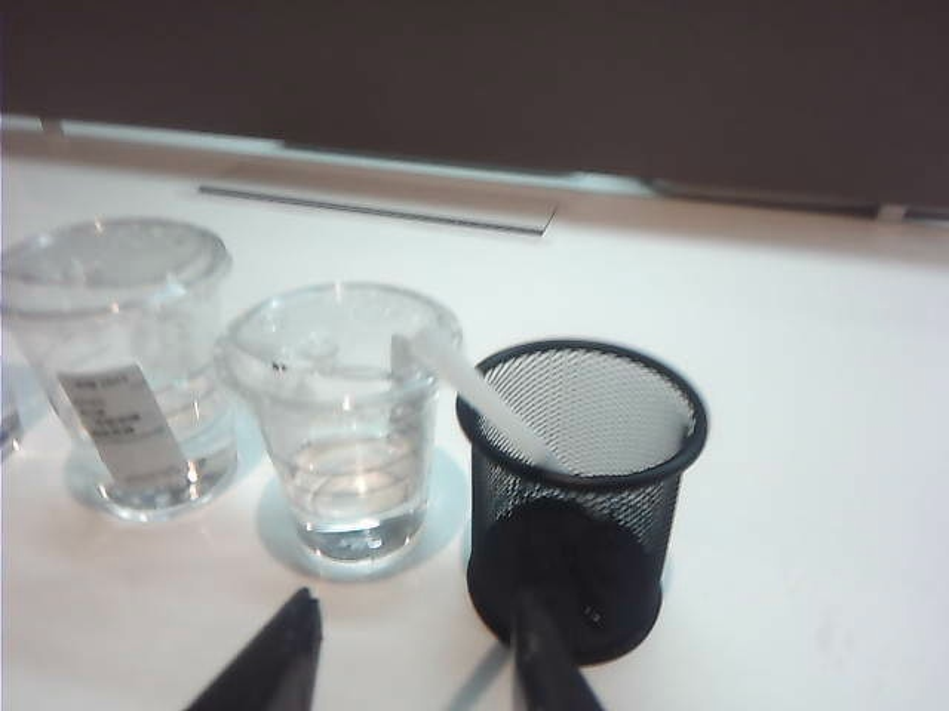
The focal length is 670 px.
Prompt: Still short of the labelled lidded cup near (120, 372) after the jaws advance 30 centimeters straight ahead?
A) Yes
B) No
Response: B)

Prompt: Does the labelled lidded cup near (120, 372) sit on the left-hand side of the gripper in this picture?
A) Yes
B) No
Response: A)

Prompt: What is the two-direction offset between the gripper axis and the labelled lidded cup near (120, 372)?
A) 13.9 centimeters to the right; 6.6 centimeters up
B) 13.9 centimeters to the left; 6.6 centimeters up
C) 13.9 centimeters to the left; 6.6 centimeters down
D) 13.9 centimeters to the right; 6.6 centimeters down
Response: C)

